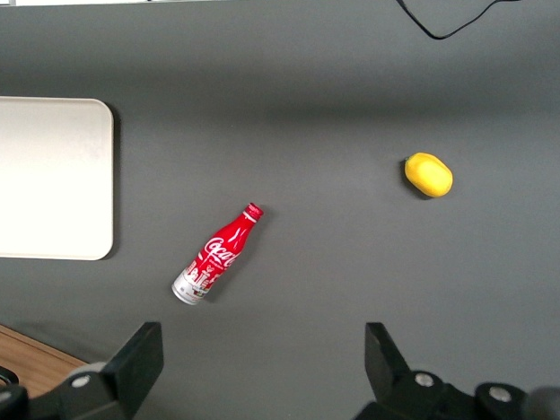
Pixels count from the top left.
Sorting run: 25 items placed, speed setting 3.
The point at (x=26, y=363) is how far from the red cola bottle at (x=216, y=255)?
Close to 0.351 m.
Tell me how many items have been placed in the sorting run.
25 items have been placed.
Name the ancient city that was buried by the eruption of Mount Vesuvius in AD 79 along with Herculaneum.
Pompeii was buried by that eruption.
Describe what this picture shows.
A bottle, a small yellow object and a pale tray with rounded corners rest on a grey surface, with dark gripper fingers at the bottom edge.
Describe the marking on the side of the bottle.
It has white, flowing script lettering on a red background.
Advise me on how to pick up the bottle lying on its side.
Grip it gently across the middle of its body so that it doesn't roll away or get crushed.
